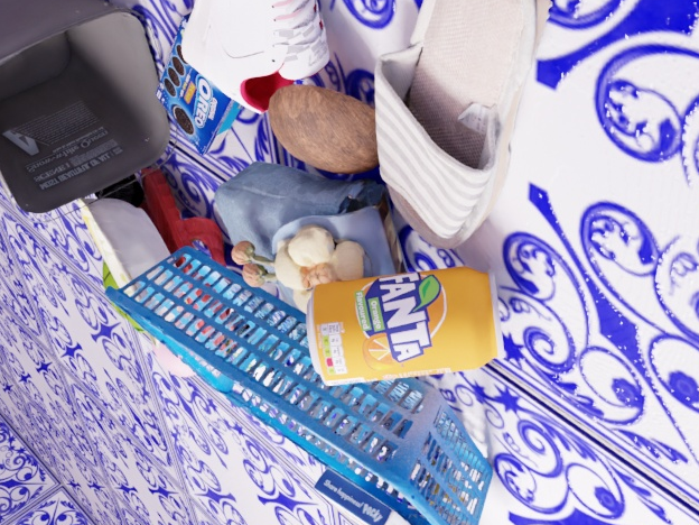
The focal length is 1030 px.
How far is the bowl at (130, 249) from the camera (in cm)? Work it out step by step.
Opposite edges: (93, 198), (122, 288)
Real size ≈ 10.6 cm
Size in pixels = √((122 - 93)² + (288 - 198)²) = 95 px
Distance from the camera = focal length × real size / size in pixels = 1030 × 10.6 / 95 = 114.9 cm
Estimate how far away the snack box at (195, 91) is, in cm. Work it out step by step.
Opposite edges: (183, 20), (206, 152)
Real size ≈ 12.7 cm
Size in pixels = √((206 - 183)² + (152 - 20)²) = 134 px
Distance from the camera = focal length × real size / size in pixels = 1030 × 12.7 / 134 = 97.6 cm
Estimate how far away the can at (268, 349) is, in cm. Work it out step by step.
Opposite edges: (281, 311), (255, 380)
Real size ≈ 8.7 cm
Size in pixels = √((281 - 255)² + (380 - 311)²) = 74 px
Distance from the camera = focal length × real size / size in pixels = 1030 × 8.7 / 74 = 121.1 cm
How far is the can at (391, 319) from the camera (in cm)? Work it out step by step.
Opposite edges: (308, 338), (496, 314)
Real size ≈ 14.5 cm
Size in pixels = √((496 - 308)² + (338 - 314)²) = 190 px
Distance from the camera = focal length × real size / size in pixels = 1030 × 14.5 / 190 = 78.6 cm
